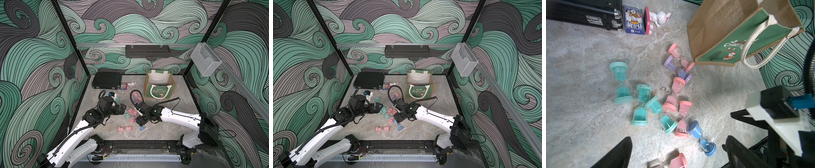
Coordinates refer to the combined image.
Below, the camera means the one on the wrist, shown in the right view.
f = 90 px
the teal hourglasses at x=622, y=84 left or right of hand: left
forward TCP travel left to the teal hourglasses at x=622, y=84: 169 mm
